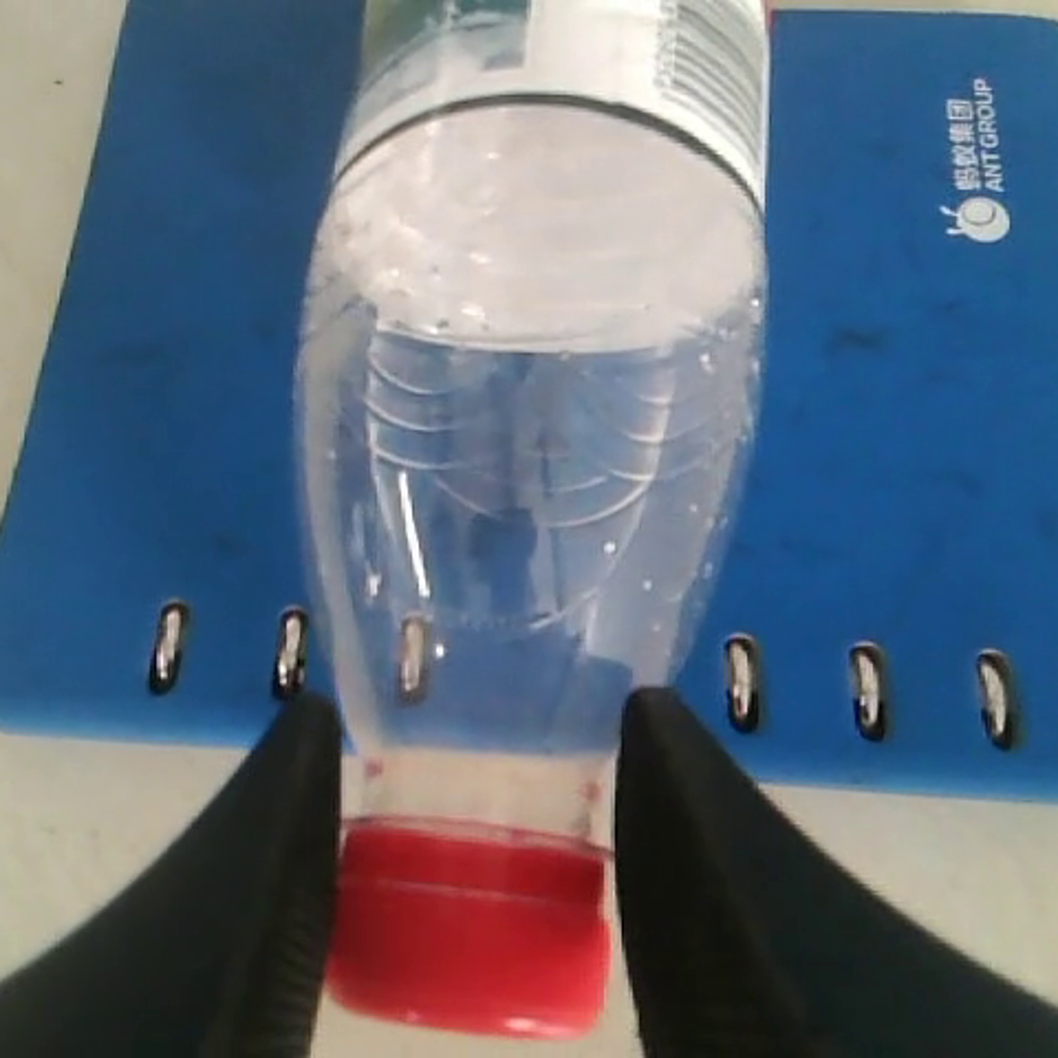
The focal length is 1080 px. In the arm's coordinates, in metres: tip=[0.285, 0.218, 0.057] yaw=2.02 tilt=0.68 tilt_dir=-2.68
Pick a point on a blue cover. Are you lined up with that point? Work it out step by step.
Blue cover: at (953, 505)
Spot straight below the gripper: (495, 786)
Error right in the image: about 0.075 m
Error up in the image: about 0.047 m
Image right, in the arm's axes = (cos(yaw), sin(yaw)) = (cos(2.02), sin(2.02)) = (-0.434, 0.901)
Image up, in the arm's axes = (-sin(yaw), cos(yaw)) = (-0.901, -0.434)
Move = error right * image right + error up * image up = 0.075 * (-0.434, 0.901) + 0.047 * (-0.901, -0.434) = (-0.075, 0.047) m
Goal = tip + move = (0.285, 0.218) + (-0.075, 0.047) = (0.210, 0.265) m
Distance to move = sqrt((-0.075)^2 + 0.047^2) = 0.089 m
Lined up (within 0.02 m)? 0.089 >= 0.02, so no
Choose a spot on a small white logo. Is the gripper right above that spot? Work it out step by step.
Small white logo: at (981, 219)
Spot straight below the gripper: (495, 786)
Error right in the image: about 0.088 m
Error up in the image: about 0.103 m
Image right, in the arm's axes = (cos(yaw), sin(yaw)) = (cos(2.02), sin(2.02)) = (-0.434, 0.901)
Image up, in the arm's axes = (-sin(yaw), cos(yaw)) = (-0.901, -0.434)
Move = error right * image right + error up * image up = 0.088 * (-0.434, 0.901) + 0.103 * (-0.901, -0.434) = (-0.131, 0.035) m
Goal = tip + move = (0.285, 0.218) + (-0.131, 0.035) = (0.154, 0.253) m
Distance to move = sqrt((-0.131)^2 + 0.035^2) = 0.136 m
Lined up (within 0.02 m)? 0.136 >= 0.02, so no
